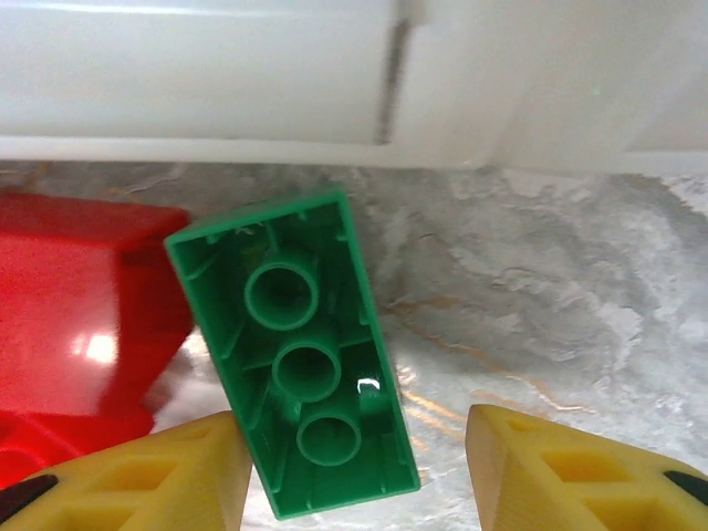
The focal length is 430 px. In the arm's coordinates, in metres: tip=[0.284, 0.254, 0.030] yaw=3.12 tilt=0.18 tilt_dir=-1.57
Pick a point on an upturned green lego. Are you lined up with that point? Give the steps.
Upturned green lego: pixel (290, 354)
Going straight down, the gripper lands at: (360, 429)
Gap right in the image: about -0.013 m
Gap up in the image: about 0.018 m
Image right, in the arm's axes = (cos(yaw), sin(yaw)) = (cos(3.12), sin(3.12)) = (-1.000, 0.022)
Image up, in the arm's axes = (-sin(yaw), cos(yaw)) = (-0.022, -1.000)
Move = gap right * image right + gap up * image up = -0.013 * (-1.000, 0.022) + 0.018 * (-0.022, -1.000) = (0.013, -0.018) m
Target = tip + move = (0.284, 0.254) + (0.013, -0.018) = (0.297, 0.236) m
Distance to move = sqrt(0.013^2 + (-0.018)^2) = 0.022 m
Lined up (within 0.02 m)? 0.022 >= 0.02, so no
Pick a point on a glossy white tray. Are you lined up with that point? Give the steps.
Glossy white tray: pixel (200, 100)
Going straight down, the gripper lands at: (360, 429)
Gap right in the image: about -0.018 m
Gap up in the image: about 0.064 m
Image right, in the arm's axes = (cos(yaw), sin(yaw)) = (cos(3.12), sin(3.12)) = (-1.000, 0.022)
Image up, in the arm's axes = (-sin(yaw), cos(yaw)) = (-0.022, -1.000)
Move = gap right * image right + gap up * image up = -0.018 * (-1.000, 0.022) + 0.064 * (-0.022, -1.000) = (0.017, -0.064) m
Target = tip + move = (0.284, 0.254) + (0.017, -0.064) = (0.301, 0.190) m
Distance to move = sqrt(0.017^2 + (-0.064)^2) = 0.066 m
Lined up (within 0.02 m)? 0.066 >= 0.02, so no
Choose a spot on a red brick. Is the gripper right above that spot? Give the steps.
Red brick: pixel (77, 300)
Going straight down, the gripper lands at: (360, 429)
Gap right in the image: about -0.044 m
Gap up in the image: about 0.036 m
Image right, in the arm's axes = (cos(yaw), sin(yaw)) = (cos(3.12), sin(3.12)) = (-1.000, 0.022)
Image up, in the arm's axes = (-sin(yaw), cos(yaw)) = (-0.022, -1.000)
Move = gap right * image right + gap up * image up = -0.044 * (-1.000, 0.022) + 0.036 * (-0.022, -1.000) = (0.043, -0.037) m
Target = tip + move = (0.284, 0.254) + (0.043, -0.037) = (0.327, 0.217) m
Distance to move = sqrt(0.043^2 + (-0.037)^2) = 0.057 m
Lined up (within 0.02 m)? 0.057 >= 0.02, so no
